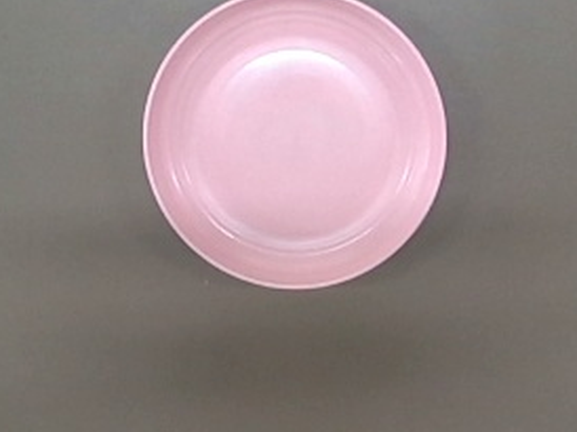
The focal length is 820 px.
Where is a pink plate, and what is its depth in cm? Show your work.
Location: (295, 127)
Edge pixels: (144, 138), (445, 138)
Apparent span = 445 − 144 = 301 px
Physical span ≈ 19.8 cm
Depth = focal length × physical span / apparent span = 820 × 19.8 / 301 = 53.9 cm
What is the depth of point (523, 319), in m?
0.585
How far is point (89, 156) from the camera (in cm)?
56.2
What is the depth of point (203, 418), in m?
0.599
